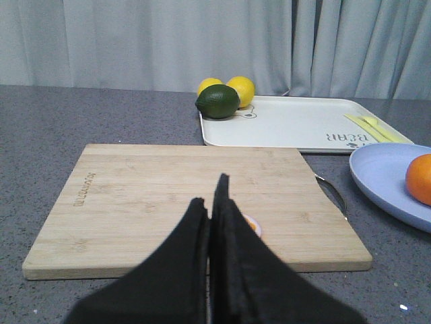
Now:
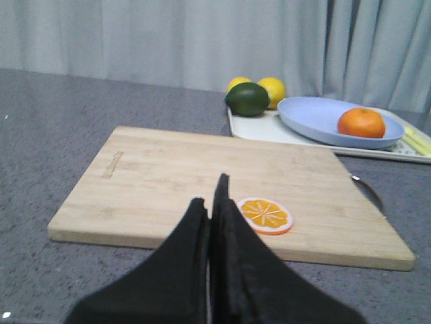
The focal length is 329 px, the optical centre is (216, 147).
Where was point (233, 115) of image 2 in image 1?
[204, 119]
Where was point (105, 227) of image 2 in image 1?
[79, 261]
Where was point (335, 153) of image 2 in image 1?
[302, 153]
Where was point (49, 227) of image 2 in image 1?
[23, 266]
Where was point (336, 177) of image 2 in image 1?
[302, 181]
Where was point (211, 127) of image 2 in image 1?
[183, 134]
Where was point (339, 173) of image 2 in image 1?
[306, 175]
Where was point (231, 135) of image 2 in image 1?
[203, 142]
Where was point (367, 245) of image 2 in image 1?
[329, 251]
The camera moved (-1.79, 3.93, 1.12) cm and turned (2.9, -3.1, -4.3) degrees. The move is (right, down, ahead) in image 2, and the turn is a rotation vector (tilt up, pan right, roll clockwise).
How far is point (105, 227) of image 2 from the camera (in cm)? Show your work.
Same point in image 1: (79, 261)
Lens distortion: small
Without the rotation = (79, 261) rotated by (-2.9, 3.1, 4.3) degrees = (89, 267)
Shift in y = 267 - 227 = 40 px
Pixels from centre = 267 - 147 = 120 px
Depth = (focal length * move down - pixels from centre * move ahead) / shift = (329 * 3.93 - 120 * 1.12) / 40 = (1292.97 - 134.4) / 40 = 1158.57 / 40 = 29.0 cm
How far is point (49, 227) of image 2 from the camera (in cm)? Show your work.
Same point in image 1: (23, 266)
Lens distortion: small
Without the rotation = (23, 266) rotated by (-2.9, 3.1, 4.3) degrees = (34, 267)
Shift in y = 267 - 227 = 40 px
Pixels from centre = 267 - 147 = 120 px
Depth = (focal length * move down - pixels from centre * move ahead) / shift = (329 * 3.93 - 120 * 1.12) / 40 = (1292.97 - 134.4) / 40 = 1158.57 / 40 = 29.0 cm
